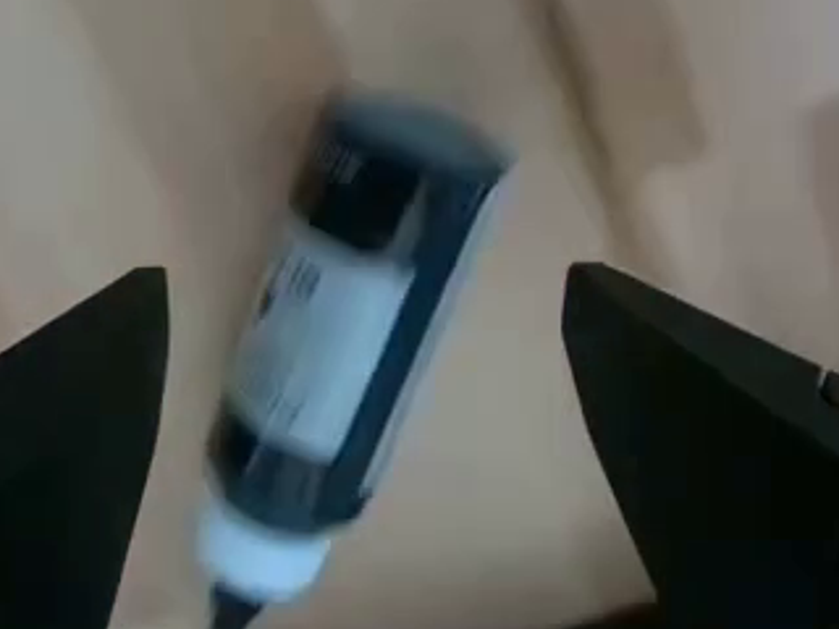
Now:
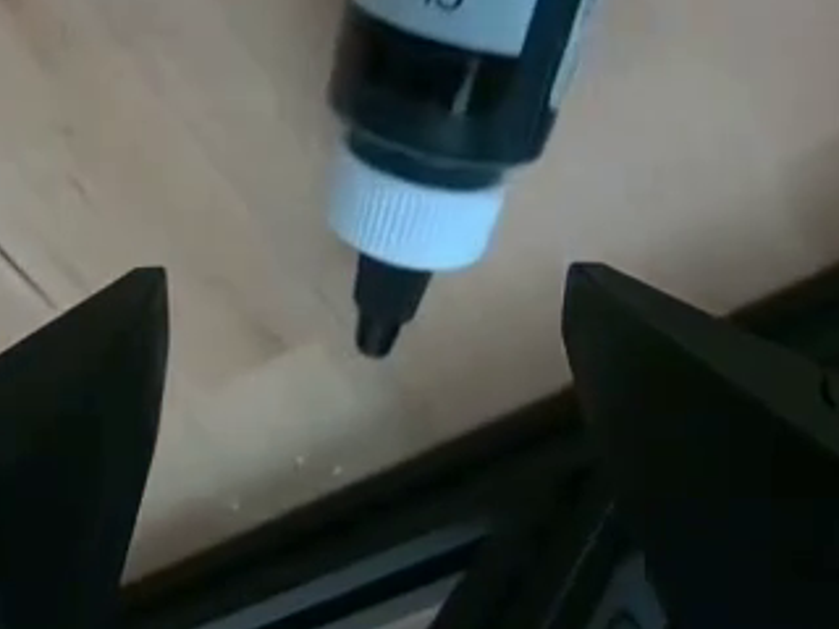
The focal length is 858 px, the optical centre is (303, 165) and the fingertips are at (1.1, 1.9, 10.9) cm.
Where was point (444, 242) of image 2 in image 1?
[279, 579]
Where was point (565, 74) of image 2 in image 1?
[376, 465]
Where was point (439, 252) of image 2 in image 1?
[275, 586]
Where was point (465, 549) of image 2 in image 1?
out of view
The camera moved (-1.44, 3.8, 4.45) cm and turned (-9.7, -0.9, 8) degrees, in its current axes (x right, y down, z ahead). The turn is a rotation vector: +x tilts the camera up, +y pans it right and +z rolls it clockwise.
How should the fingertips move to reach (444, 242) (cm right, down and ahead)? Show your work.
In image 1: (279, 579)
Lens distortion: small
Without the rotation = (279, 579) rotated by (9.7, 0.9, -8) degrees = (338, 411)
Parallax in y = 411 - 242 = 169 px
Pixels from centre = 411 - 165 = 246 px
Depth = (focal length * move down - pixels from centre * move ahead) / parallax = (858 * 3.8 - 246 * 4.45) / 169 = (3260.4 - 1094.7) / 169 = 2165.7 / 169 = 12.8 cm
Right of the camera = (x - centre x) * depth / focal length = (444 - 303) * 12.8 / 858 = 2.1 cm
Down from the camera = (y - centre y) * depth / focal length = (242 - 165) * 12.8 / 858 = 1.1 cm
From the fingertips = (right, down, depth) - fingertips = (2.1, 1.1, 12.8) - (1.1, 1.9, 10.9) = (1.0, -0.8, 1.9) cm
Would the fingertips close on that exact spot? no
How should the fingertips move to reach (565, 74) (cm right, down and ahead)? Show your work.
In image 1: (376, 465)
Lens distortion: small
Without the rotation = (376, 465) rotated by (9.7, 0.9, -8) degrees = (416, 297)
Parallax in y = 297 - 74 = 223 px
Pixels from centre = 297 - 165 = 132 px
Depth = (focal length * move down - pixels from centre * move ahead) / parallax = (858 * 3.8 - 132 * 4.45) / 223 = (3260.4 - 587.4) / 223 = 2673 / 223 = 12.0 cm
Right of the camera = (x - centre x) * depth / focal length = (565 - 303) * 12.0 / 858 = 3.7 cm
Down from the camera = (y - centre y) * depth / focal length = (74 - 165) * 12.0 / 858 = -1.3 cm
From the fingertips = (right, down, depth) - fingertips = (3.7, -1.3, 12.0) - (1.1, 1.9, 10.9) = (2.6, -3.2, 1.1) cm
Would the fingertips close on that exact spot? no
